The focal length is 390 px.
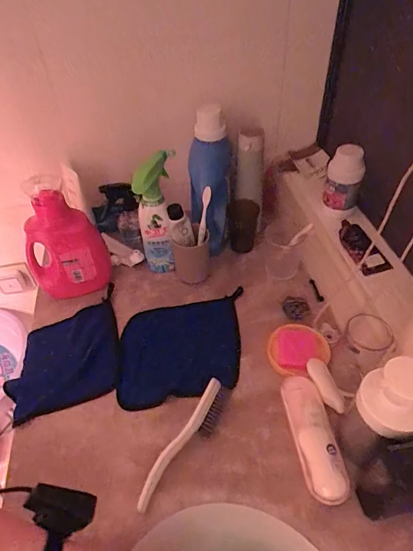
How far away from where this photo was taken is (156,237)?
0.75 metres

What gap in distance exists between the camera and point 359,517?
0.47 m

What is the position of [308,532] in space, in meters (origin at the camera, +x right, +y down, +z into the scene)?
(0.125, 0.316, 0.472)

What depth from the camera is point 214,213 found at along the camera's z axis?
2.619 feet

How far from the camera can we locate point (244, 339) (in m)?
0.67

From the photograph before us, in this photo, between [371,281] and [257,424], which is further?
[371,281]

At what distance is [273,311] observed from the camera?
73.2 cm

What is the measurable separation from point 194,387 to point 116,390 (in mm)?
123

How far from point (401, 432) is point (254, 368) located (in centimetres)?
24.3

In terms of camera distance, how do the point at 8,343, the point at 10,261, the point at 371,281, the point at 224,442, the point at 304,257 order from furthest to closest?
the point at 8,343 → the point at 10,261 → the point at 304,257 → the point at 371,281 → the point at 224,442

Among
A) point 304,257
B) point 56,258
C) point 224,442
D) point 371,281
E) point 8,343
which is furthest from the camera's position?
point 8,343

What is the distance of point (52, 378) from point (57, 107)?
502 mm

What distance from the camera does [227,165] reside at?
2.480ft

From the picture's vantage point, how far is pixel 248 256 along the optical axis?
0.82 m

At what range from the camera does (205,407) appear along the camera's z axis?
561mm

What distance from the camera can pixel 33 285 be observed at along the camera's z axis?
1.04 meters

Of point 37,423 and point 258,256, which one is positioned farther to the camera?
point 258,256

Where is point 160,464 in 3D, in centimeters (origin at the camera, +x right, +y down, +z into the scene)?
(-6.2, 25.3, 51.4)

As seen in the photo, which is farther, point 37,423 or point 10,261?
point 10,261

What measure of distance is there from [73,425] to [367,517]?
1.388ft

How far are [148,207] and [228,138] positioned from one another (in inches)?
7.72

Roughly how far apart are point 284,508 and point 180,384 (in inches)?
8.76

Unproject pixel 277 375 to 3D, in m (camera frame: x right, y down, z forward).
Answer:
(0.115, 0.160, 0.617)
